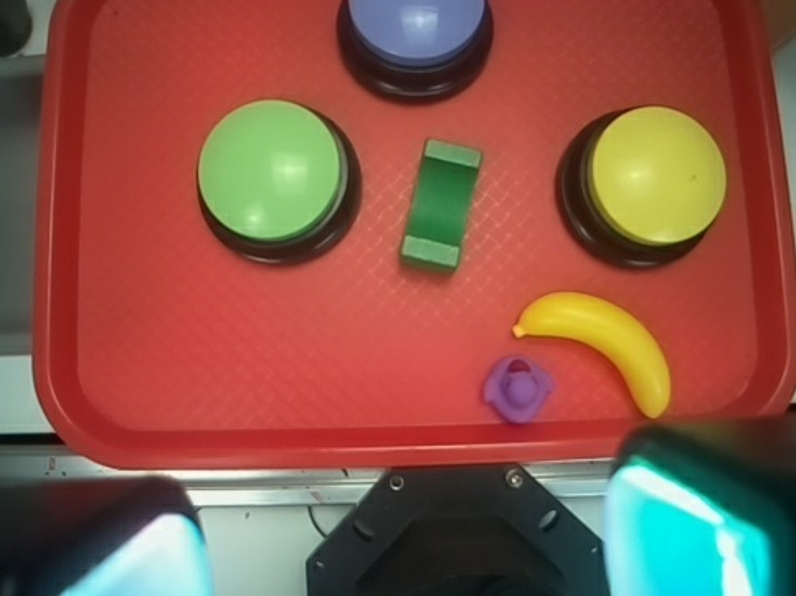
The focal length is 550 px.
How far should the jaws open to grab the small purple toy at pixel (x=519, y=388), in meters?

Probably around 0.03 meters.

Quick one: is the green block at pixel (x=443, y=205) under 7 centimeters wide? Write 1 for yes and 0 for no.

1

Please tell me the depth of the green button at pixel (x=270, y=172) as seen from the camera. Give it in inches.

Roughly 10 inches.

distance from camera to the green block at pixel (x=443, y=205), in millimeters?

286 millimeters or so.

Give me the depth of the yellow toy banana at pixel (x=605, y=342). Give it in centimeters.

27 centimeters.

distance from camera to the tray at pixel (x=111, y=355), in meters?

Depth: 0.29 meters.

